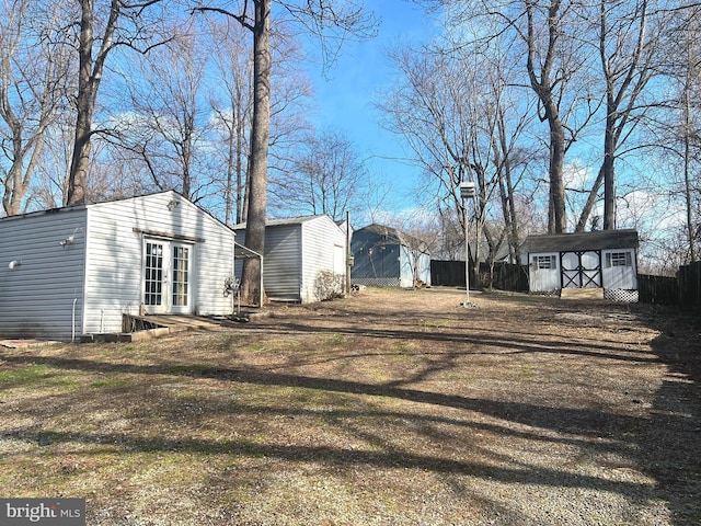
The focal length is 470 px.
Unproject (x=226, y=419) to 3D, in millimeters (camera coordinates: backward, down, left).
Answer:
(-4285, 1425, 1135)

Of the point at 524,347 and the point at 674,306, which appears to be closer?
the point at 524,347

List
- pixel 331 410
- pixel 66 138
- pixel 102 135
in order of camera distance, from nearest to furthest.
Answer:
pixel 331 410 < pixel 102 135 < pixel 66 138

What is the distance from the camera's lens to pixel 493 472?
3.20m

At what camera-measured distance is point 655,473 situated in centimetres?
321

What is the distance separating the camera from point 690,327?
10.3 metres

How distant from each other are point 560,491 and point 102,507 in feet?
8.95

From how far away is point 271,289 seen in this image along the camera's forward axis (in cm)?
1678

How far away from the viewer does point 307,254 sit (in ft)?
54.7

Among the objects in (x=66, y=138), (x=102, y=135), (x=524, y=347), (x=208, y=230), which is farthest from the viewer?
(x=66, y=138)

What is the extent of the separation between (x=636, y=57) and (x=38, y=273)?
12486mm

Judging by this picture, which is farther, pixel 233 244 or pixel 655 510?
pixel 233 244

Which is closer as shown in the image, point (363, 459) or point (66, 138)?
point (363, 459)

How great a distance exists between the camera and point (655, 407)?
4.72m

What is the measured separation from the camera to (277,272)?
1670cm

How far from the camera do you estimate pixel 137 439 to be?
379 cm

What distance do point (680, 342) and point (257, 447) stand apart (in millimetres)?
8089

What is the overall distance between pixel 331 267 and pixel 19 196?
13.9 meters

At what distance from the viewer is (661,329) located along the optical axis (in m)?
10.0

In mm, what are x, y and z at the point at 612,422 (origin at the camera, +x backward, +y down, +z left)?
(-4309, 1463, -2407)

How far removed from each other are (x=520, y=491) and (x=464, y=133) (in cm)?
2283

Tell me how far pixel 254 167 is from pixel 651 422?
499 inches

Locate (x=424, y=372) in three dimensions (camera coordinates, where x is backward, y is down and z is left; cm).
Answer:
(-626, 145, -99)
